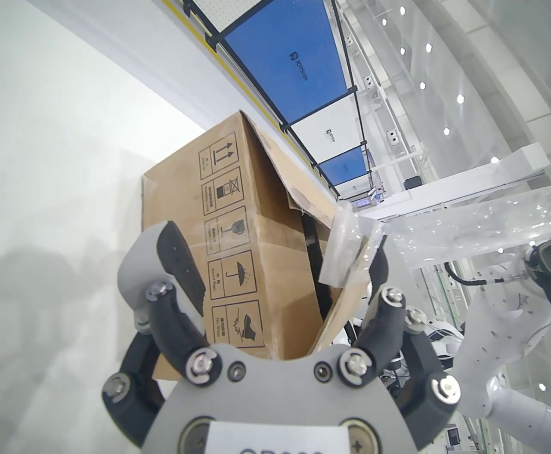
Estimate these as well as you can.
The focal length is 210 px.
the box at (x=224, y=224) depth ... 0.177 m
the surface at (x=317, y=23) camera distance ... 1.899 m
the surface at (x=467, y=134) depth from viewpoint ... 6.168 m
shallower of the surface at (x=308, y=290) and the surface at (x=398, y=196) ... the surface at (x=308, y=290)
